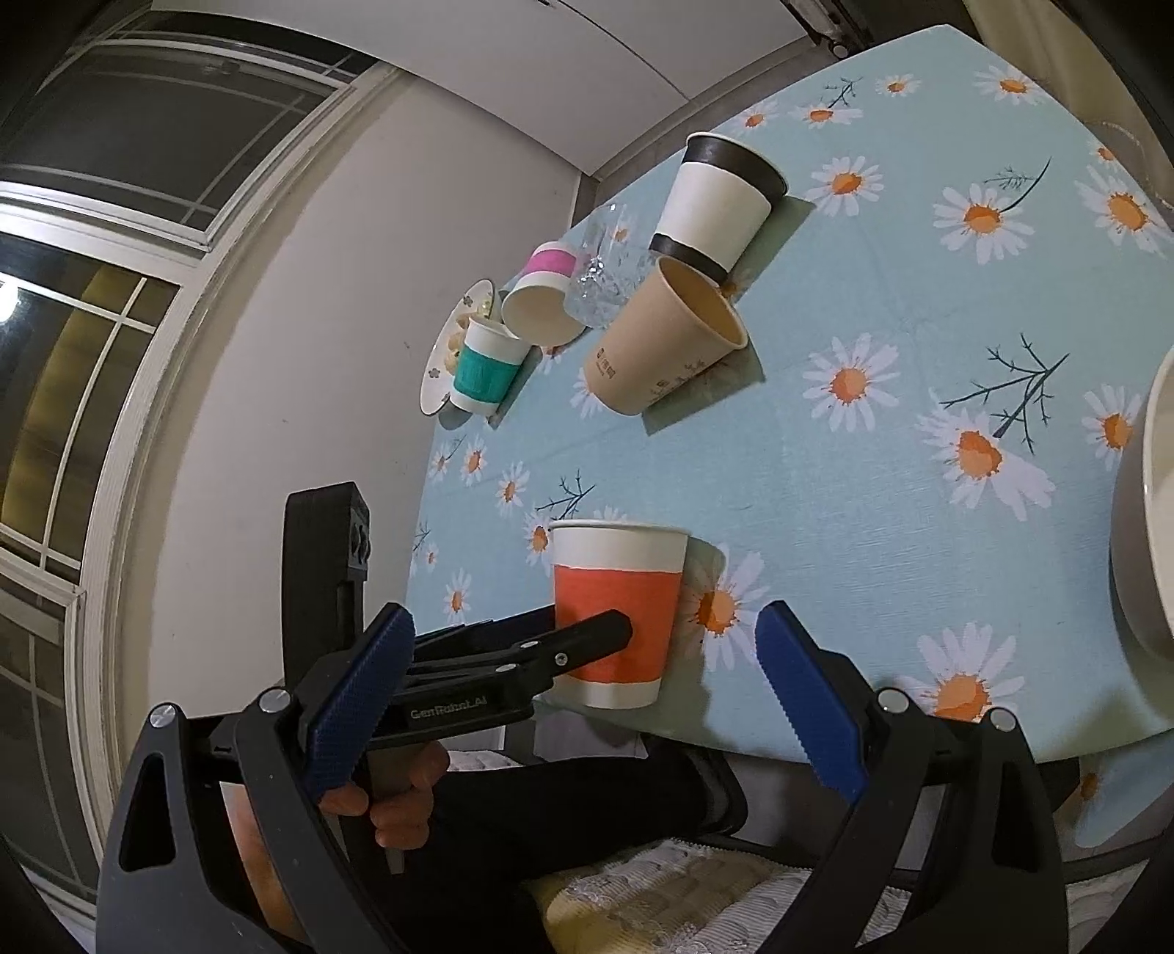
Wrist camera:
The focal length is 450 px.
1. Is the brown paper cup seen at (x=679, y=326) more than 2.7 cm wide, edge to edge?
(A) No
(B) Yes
B
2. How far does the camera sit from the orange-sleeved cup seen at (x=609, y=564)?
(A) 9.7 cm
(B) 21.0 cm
B
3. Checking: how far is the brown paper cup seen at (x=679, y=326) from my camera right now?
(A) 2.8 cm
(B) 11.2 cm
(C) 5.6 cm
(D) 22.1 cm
D
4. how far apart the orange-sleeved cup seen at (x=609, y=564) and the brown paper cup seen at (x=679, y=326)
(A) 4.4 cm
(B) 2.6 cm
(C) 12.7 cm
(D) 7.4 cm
C
